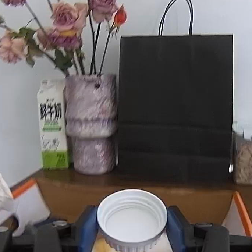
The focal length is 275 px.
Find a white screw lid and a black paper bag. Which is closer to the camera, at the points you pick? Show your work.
White screw lid: at (132, 218), depth ≈ 14.3 cm
Black paper bag: at (176, 102), depth ≈ 57.1 cm
Compare the depths: 14.3 < 57.1
Answer: white screw lid
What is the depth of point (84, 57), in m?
0.567
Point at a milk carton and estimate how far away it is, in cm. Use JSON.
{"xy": [53, 128], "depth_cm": 68.0}
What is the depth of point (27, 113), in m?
0.798
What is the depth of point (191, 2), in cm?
59.3
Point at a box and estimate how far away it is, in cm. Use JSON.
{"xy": [240, 206], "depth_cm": 33.1}
